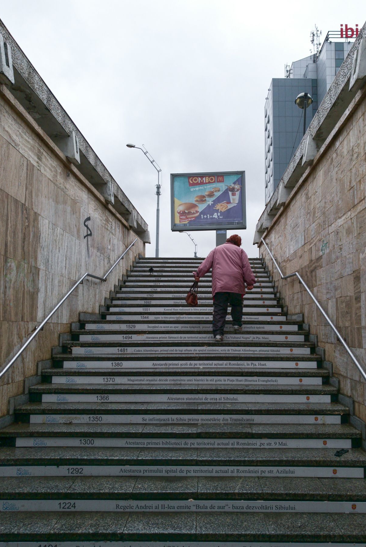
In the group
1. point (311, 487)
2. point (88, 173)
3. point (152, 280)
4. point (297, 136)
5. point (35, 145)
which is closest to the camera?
point (311, 487)

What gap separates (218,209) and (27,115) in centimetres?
745

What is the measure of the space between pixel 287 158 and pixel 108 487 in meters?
43.8

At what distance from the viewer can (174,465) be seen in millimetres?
3428

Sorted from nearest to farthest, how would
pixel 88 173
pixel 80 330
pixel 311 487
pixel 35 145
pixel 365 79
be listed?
pixel 311 487 → pixel 365 79 → pixel 35 145 → pixel 80 330 → pixel 88 173

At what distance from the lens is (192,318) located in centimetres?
667

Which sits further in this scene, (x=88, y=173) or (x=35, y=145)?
(x=88, y=173)

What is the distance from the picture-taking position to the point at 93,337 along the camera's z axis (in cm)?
581

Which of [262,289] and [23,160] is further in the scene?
[262,289]

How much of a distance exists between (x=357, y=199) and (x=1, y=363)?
3.73 meters

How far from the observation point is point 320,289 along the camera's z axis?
531 cm

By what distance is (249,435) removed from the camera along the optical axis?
3.76 metres

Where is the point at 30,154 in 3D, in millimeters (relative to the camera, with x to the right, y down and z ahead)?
(-1696, -1321, 4743)

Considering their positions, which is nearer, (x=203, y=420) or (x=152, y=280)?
(x=203, y=420)

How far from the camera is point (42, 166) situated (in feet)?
16.6

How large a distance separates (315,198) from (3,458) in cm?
464

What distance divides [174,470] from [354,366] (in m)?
1.95

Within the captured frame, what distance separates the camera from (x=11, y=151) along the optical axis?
431cm

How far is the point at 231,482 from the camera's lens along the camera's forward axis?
3247 mm

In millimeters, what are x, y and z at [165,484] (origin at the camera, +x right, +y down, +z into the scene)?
(-136, 1599, 3227)

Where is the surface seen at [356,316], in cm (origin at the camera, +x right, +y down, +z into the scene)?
(165, 41, 404)

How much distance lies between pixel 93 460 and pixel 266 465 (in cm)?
139

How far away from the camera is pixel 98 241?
747cm
